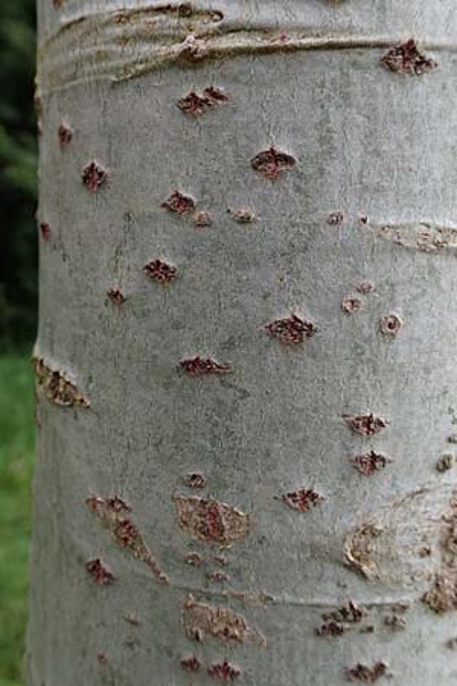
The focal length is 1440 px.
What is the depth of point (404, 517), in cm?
74.9
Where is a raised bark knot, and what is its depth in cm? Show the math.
Pixel: (125, 531)
Endpoints: (96, 497), (168, 583)
Size in the image = sqrt((168 - 96)**2 + (583 - 497)**2) = 112 px
True size ~ 6.0 cm
Distance = focal length * true size / size in the image = 1440 * 6.0 / 112 = 77.1 cm
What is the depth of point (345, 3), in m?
0.71
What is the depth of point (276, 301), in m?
0.73
